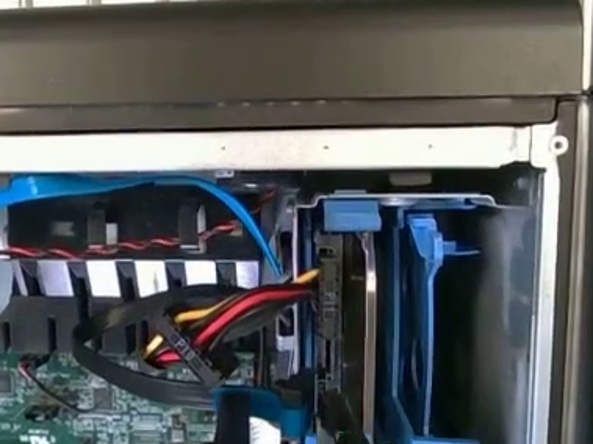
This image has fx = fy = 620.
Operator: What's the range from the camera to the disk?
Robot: 0.195 metres.
